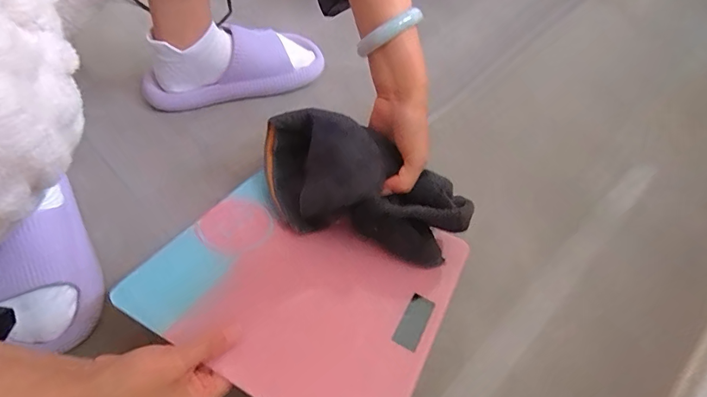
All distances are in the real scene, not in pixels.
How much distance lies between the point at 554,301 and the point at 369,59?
0.334 m

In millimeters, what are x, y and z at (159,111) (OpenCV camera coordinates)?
(-279, -125, 597)

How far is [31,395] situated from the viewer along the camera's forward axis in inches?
10.36

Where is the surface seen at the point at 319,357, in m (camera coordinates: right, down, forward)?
(-0.029, 0.135, 0.354)

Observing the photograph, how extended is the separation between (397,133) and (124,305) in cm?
29.1

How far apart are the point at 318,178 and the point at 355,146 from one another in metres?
0.056

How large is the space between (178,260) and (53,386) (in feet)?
0.487

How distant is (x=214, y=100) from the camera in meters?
0.615

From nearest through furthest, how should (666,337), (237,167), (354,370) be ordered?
(354,370), (666,337), (237,167)

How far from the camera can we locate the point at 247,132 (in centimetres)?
60.4

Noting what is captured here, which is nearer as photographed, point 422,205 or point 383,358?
point 383,358

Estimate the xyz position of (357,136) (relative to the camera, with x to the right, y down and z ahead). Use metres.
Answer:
(0.004, -0.062, 0.411)

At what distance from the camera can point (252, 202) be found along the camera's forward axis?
461 millimetres

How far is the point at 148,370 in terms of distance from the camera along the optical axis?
0.952 ft

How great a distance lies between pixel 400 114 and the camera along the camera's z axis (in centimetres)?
40.3

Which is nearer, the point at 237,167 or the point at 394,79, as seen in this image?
the point at 394,79

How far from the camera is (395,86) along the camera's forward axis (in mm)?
400

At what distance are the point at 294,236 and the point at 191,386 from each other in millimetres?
173

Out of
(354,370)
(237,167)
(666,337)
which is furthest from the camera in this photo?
(237,167)

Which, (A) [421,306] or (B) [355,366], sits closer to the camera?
(B) [355,366]

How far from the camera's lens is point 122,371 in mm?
285

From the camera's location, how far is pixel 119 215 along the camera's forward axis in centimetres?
55.8

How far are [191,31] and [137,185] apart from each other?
21.1 cm
